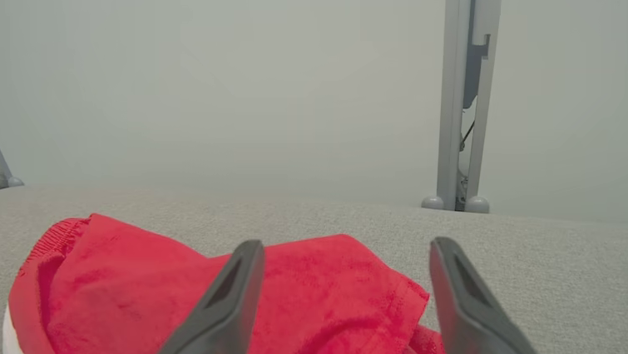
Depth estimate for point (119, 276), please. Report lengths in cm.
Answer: 25.2 cm.
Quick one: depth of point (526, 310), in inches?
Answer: 10.1 in.
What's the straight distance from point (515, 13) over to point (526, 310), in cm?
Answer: 45.4 cm.
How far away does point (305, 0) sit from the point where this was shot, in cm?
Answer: 63.8 cm.
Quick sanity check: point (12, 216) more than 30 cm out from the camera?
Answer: Yes.
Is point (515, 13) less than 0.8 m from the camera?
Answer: Yes.
